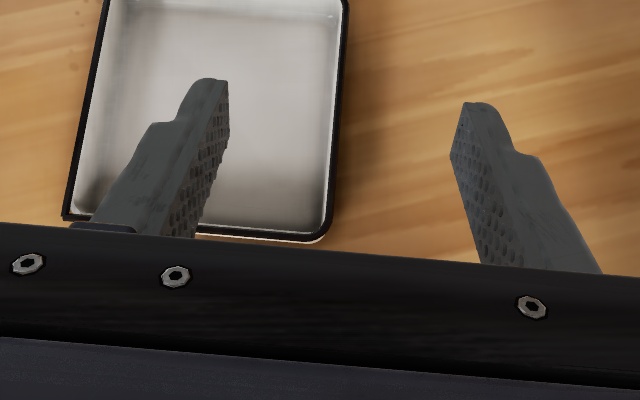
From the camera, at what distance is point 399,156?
0.954ft

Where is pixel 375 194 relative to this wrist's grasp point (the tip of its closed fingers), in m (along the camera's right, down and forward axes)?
(0.024, 0.022, 0.124)

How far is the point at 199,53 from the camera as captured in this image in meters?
0.298

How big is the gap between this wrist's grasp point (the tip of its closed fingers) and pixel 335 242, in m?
0.127

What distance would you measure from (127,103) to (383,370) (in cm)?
26.5

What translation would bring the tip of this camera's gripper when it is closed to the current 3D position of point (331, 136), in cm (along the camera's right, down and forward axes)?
(-0.1, -0.7, 10.4)

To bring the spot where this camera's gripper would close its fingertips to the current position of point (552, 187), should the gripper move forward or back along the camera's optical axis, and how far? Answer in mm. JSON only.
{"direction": "back", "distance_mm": 40}

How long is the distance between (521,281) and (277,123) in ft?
0.743

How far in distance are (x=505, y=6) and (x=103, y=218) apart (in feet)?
0.956

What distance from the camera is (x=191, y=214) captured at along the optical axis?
122mm

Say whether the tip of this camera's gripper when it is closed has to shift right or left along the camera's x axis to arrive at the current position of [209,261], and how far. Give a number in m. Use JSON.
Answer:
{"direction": "left", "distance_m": 0.023}

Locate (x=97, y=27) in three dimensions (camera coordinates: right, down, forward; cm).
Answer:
(-13.1, -10.2, 30.3)

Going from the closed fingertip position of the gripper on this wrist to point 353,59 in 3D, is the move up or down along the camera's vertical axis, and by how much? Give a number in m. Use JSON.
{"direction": "up", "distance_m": 0.057}

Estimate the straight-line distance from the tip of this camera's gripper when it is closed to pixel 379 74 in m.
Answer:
0.150

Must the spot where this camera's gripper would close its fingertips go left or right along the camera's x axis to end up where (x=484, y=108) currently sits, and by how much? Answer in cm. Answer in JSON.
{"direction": "right", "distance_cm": 4.1}

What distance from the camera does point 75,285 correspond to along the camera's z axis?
0.070 meters

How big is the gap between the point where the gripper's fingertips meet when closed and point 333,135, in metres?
0.103

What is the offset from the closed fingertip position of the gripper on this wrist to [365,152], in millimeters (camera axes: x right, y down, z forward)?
(19, -1, 129)

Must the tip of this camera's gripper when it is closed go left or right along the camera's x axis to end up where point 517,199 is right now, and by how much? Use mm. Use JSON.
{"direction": "right", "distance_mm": 38}

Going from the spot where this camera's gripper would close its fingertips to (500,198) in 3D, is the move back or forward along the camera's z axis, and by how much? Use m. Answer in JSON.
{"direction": "back", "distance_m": 0.044}
